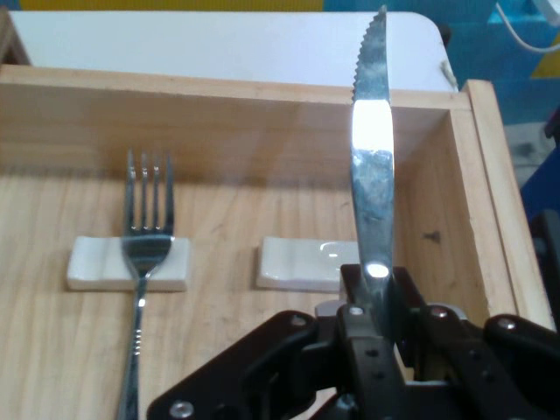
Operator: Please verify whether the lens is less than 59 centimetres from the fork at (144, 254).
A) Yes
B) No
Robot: A
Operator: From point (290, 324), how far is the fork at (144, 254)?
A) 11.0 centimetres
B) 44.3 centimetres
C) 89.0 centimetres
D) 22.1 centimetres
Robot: D
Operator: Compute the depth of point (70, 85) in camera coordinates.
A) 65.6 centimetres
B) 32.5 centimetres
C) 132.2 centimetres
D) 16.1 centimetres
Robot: B
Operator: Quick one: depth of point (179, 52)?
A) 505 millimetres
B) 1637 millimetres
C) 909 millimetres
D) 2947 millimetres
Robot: A
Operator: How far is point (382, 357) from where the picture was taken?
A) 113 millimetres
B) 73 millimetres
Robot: A
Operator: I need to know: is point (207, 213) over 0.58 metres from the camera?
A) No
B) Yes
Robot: A
